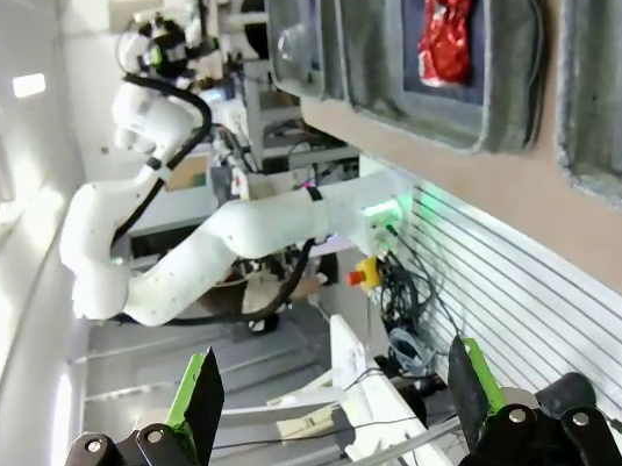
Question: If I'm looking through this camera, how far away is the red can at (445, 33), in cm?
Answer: Roughly 40.8 centimetres

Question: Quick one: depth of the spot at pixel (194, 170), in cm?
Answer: Roughly 316.8 centimetres

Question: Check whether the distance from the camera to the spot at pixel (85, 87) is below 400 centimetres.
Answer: Nope

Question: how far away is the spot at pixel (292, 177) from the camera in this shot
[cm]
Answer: Roughly 265.2 centimetres

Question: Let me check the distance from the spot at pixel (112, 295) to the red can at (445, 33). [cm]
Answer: Roughly 71.6 centimetres

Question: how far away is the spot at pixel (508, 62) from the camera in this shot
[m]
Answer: Roughly 0.322 metres

